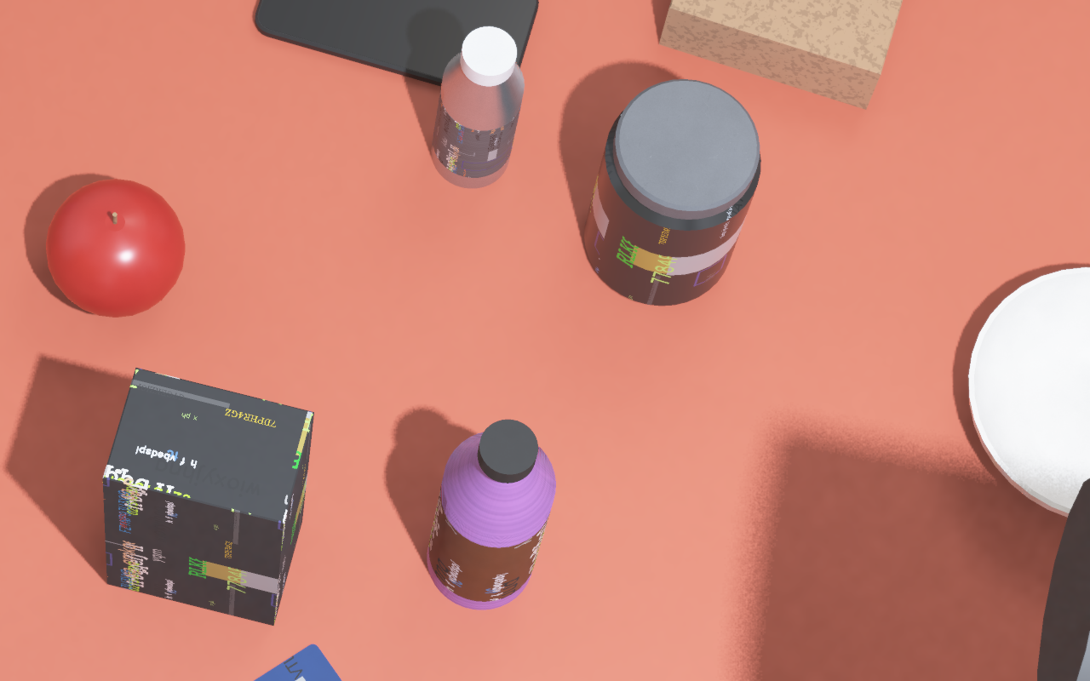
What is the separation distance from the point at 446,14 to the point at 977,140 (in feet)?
1.051

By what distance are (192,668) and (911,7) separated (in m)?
0.591

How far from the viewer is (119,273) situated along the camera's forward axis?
1961mm

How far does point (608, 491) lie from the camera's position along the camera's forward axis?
200.7cm

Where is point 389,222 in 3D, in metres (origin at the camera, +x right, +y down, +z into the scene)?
(-0.089, -0.068, 2.056)

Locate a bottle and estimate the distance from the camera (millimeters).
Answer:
[490,516], 1850 millimeters

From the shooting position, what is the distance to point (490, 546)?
187.4 cm

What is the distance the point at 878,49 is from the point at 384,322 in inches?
12.88

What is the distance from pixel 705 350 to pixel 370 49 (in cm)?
26.4

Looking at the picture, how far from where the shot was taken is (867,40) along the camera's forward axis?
2077mm

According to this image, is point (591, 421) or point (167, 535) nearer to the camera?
point (167, 535)

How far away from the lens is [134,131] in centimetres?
206.2

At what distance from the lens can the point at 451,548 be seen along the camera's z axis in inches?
74.99

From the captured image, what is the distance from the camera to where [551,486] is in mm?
1866

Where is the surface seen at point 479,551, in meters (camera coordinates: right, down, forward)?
(-0.034, 0.111, 1.884)

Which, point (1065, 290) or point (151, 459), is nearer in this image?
point (151, 459)

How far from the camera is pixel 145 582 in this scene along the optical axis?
1939mm
